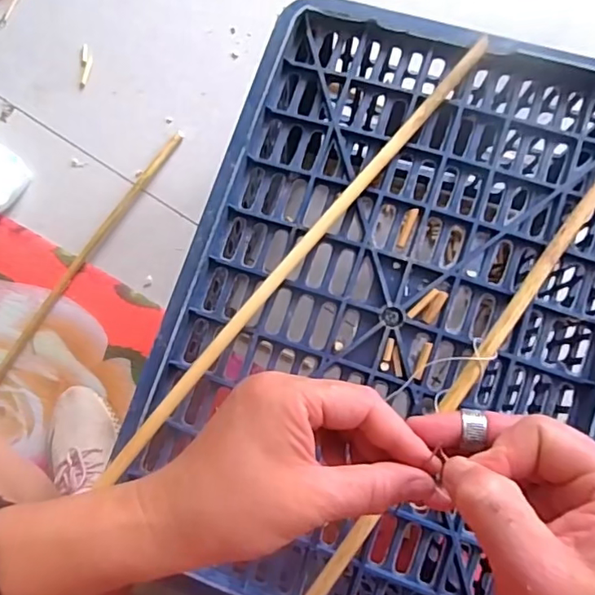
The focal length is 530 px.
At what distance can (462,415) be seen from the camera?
24.7 cm

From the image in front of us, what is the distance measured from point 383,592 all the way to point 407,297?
217 millimetres

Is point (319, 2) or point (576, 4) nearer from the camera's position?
point (319, 2)

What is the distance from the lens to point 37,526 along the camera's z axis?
0.209 m

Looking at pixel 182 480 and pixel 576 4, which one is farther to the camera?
pixel 576 4

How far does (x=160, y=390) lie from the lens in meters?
0.397

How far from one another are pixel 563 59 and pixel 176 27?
0.537 metres

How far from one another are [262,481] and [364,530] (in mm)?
190

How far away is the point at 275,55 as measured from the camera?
450mm

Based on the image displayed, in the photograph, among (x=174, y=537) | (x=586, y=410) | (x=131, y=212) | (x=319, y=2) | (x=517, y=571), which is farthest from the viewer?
(x=131, y=212)

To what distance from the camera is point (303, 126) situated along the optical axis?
0.453 metres

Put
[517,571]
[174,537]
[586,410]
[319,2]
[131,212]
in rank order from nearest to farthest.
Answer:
[517,571]
[174,537]
[586,410]
[319,2]
[131,212]

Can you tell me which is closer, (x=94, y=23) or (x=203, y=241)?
(x=203, y=241)

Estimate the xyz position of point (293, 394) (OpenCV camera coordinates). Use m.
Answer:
(-0.003, 0.042, 0.227)

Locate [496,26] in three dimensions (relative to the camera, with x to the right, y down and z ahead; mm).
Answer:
(258, -358, 767)

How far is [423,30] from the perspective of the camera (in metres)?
0.456

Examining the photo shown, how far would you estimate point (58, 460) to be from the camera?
601 mm

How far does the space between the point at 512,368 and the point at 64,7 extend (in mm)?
775

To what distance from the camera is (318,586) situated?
0.360m

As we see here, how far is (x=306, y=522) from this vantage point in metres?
0.217

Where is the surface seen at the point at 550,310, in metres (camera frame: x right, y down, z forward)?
(0.184, 0.011, 0.423)

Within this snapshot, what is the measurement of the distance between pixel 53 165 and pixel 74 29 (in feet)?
0.684

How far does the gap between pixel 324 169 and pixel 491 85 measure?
15.2 centimetres
